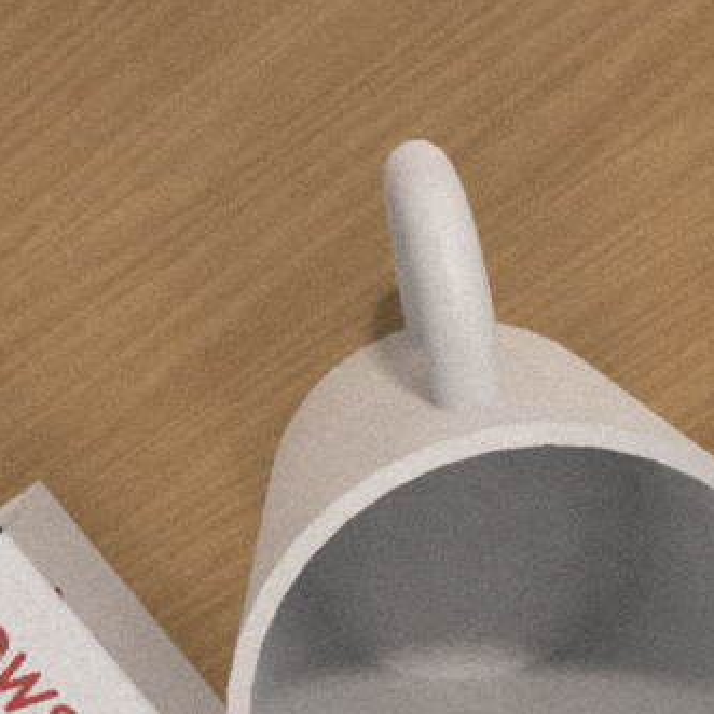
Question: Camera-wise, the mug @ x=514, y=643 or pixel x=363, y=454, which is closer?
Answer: pixel x=363, y=454

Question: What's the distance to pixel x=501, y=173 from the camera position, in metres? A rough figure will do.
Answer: 0.21

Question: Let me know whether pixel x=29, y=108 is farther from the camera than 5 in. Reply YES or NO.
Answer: YES

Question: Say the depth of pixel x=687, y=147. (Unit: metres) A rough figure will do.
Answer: 0.21

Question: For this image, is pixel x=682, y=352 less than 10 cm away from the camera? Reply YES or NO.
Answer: NO

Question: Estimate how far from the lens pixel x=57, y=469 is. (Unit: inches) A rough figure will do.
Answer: 8

